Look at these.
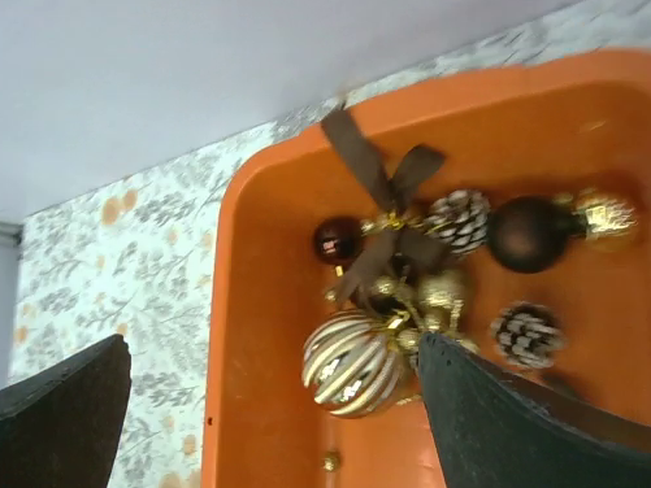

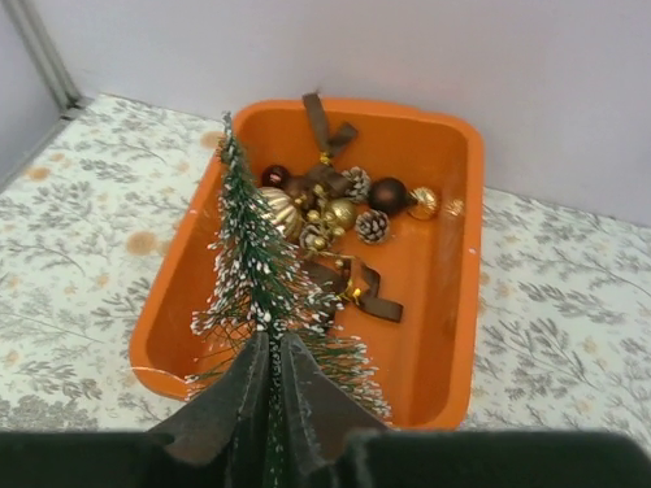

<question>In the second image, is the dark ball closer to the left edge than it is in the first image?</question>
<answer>yes</answer>
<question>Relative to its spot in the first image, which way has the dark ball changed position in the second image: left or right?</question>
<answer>left</answer>
